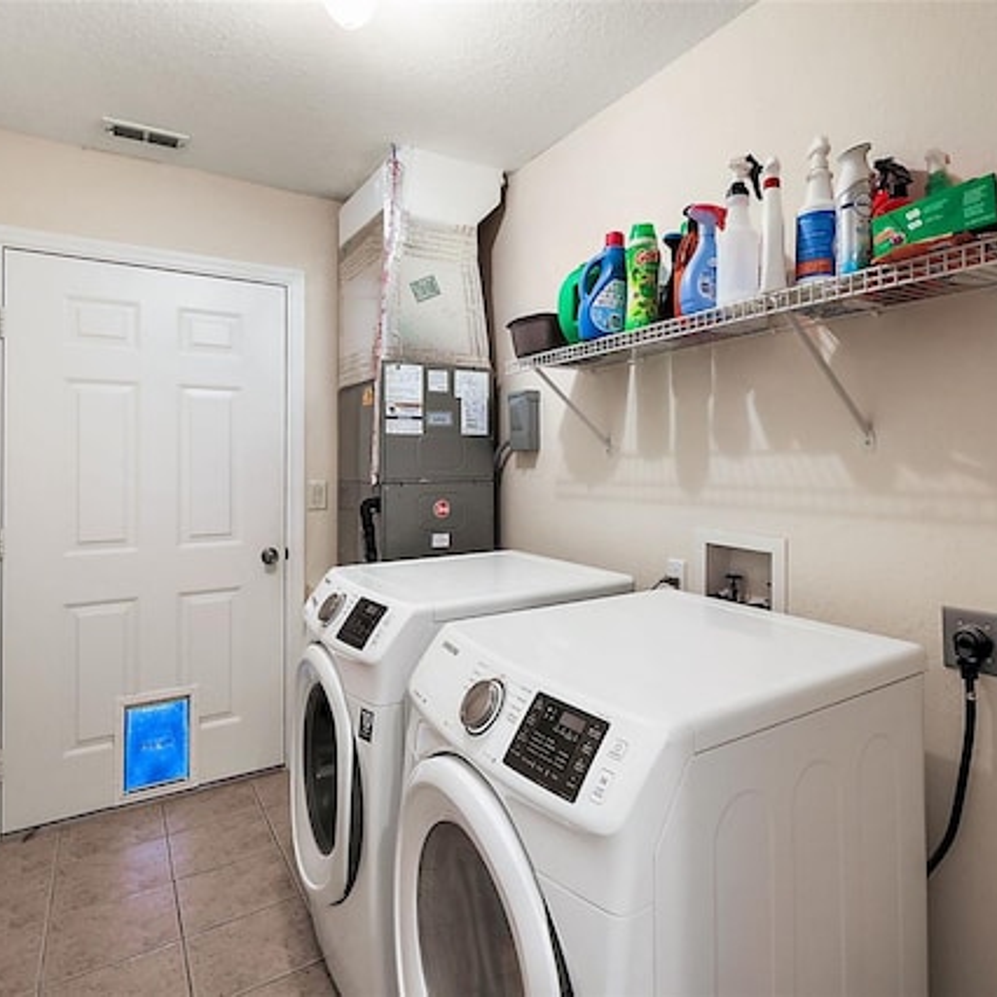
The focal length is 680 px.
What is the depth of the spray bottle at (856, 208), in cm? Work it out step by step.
Endpoints: (854, 145), (852, 274)
True size ≈ 23.0 cm
Size in pixels = √((854 - 852)² + (274 - 145)²) = 129 px
Depth = focal length × true size / size in pixels = 680 × 23.0 / 129 = 121.2 cm
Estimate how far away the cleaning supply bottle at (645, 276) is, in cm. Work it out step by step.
Endpoints: (644, 222), (642, 328)
True size ≈ 25.4 cm
Size in pixels = √((644 - 642)² + (328 - 222)²) = 106 px
Depth = focal length × true size / size in pixels = 680 × 25.4 / 106 = 162.9 cm
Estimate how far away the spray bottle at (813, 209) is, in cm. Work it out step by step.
Endpoints: (817, 137), (817, 277)
True size ≈ 26.5 cm
Size in pixels = 277 - 137 = 140 px
Depth = focal length × true size / size in pixels = 680 × 26.5 / 140 = 128.7 cm
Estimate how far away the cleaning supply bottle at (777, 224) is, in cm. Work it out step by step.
Endpoints: (776, 156), (774, 291)
True size ≈ 26.4 cm
Size in pixels = √((776 - 774)² + (291 - 156)²) = 135 px
Depth = focal length × true size / size in pixels = 680 × 26.4 / 135 = 133.0 cm
